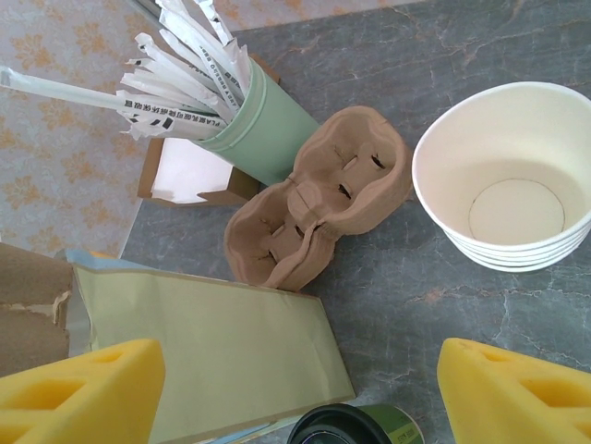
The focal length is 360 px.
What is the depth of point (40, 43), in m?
0.565
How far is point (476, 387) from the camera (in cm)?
7.5
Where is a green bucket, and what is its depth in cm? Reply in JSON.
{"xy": [261, 142], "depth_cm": 37.1}
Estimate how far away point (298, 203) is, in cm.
35.7
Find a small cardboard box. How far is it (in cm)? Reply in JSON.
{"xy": [243, 187], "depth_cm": 48.3}
